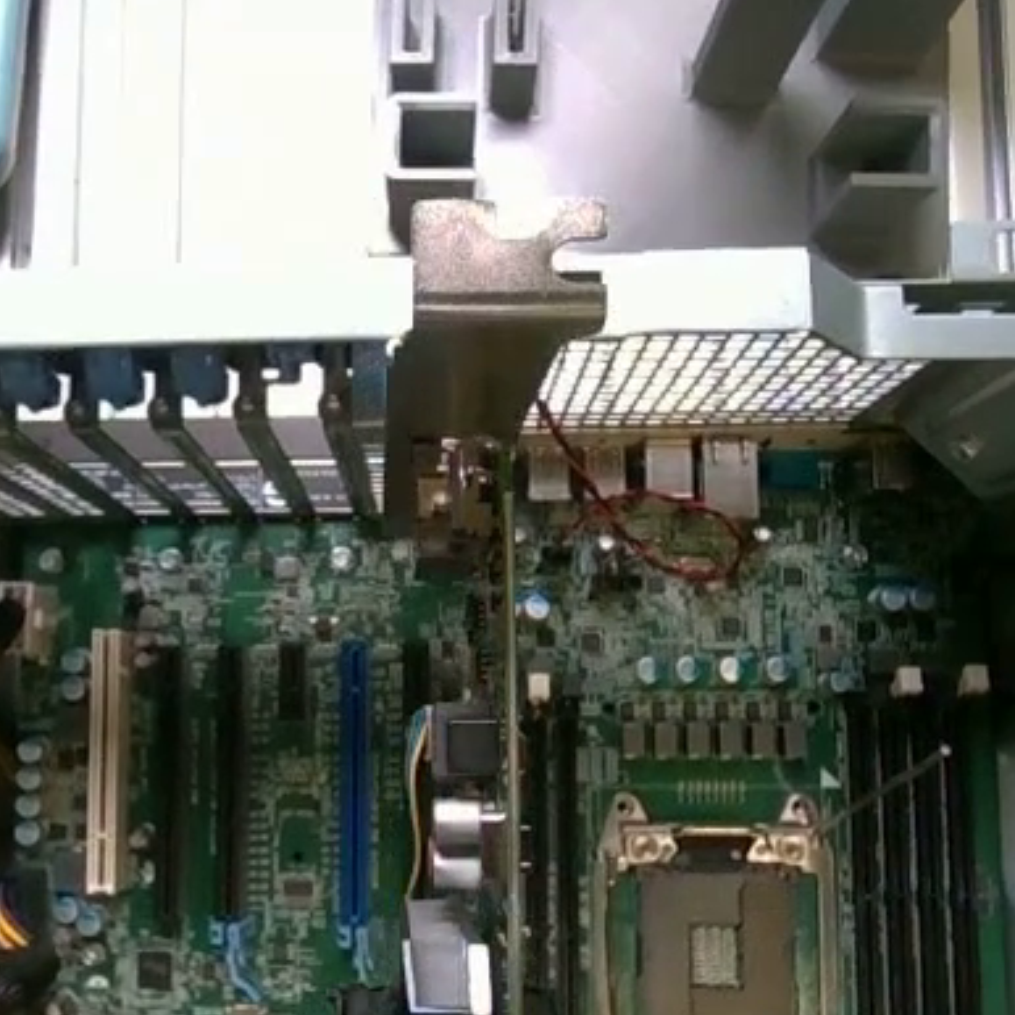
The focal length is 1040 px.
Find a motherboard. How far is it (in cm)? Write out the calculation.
Pixel: (763, 890)
Opposite edges: (11, 830), (988, 786)
Size in pixels = √((988 - 11)² + (830 - 786)²) = 978 px
Real size ≈ 31.9 cm
Distance from the camera = focal length · real size / size in pixels = 1040 · 31.9 / 978 = 33.9 cm
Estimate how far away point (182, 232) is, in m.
0.387
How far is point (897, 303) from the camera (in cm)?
21.2
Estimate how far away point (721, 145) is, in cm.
37.2
